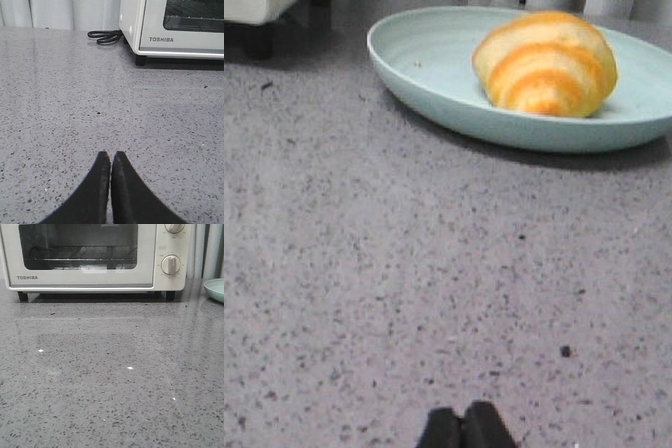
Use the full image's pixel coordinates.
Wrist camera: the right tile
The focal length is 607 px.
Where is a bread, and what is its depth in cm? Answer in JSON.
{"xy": [548, 65], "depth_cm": 32.4}
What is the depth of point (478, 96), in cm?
37.0
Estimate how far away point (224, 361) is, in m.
0.180
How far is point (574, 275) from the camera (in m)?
0.238
